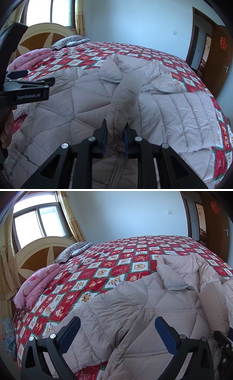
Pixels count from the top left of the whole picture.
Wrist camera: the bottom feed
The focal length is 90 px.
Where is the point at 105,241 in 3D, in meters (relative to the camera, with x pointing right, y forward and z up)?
(-0.299, 1.996, 1.245)

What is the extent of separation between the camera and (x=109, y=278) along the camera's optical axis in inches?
15.63

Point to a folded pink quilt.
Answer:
[35, 284]

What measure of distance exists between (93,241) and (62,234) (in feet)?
2.886

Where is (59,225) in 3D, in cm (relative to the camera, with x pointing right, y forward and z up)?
(-120.0, 116.6, 135.6)

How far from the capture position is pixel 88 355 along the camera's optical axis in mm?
157

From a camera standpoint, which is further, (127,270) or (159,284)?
(127,270)

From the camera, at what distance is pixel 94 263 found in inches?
22.31

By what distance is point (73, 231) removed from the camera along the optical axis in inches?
51.90

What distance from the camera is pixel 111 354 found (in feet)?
0.491

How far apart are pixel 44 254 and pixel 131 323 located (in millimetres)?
1428

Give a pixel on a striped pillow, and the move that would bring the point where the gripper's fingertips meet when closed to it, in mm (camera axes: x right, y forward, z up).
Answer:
[68,251], offset (-675, 894, 597)

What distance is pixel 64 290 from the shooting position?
0.419 metres

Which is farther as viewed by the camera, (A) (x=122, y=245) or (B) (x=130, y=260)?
(A) (x=122, y=245)

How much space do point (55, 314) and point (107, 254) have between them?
578 millimetres

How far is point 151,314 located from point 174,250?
21.76 inches

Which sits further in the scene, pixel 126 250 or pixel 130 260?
pixel 126 250

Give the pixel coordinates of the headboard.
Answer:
(36, 255)

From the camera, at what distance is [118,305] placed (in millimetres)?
207

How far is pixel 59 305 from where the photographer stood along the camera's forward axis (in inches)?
13.11
